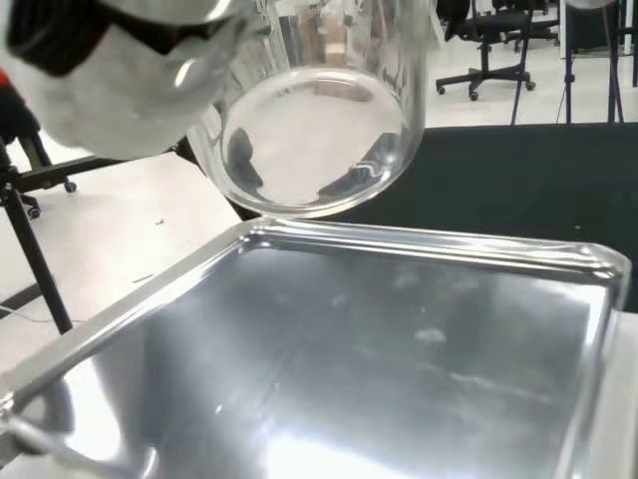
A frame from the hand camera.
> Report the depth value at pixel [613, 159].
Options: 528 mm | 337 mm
528 mm
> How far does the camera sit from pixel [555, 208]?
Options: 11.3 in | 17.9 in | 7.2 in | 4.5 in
17.9 in
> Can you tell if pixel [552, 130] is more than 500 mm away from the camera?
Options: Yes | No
Yes
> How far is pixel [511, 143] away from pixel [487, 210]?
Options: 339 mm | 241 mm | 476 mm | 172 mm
172 mm
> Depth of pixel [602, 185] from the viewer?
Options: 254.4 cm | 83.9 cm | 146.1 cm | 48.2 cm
48.2 cm
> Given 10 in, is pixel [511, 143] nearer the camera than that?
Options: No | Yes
No
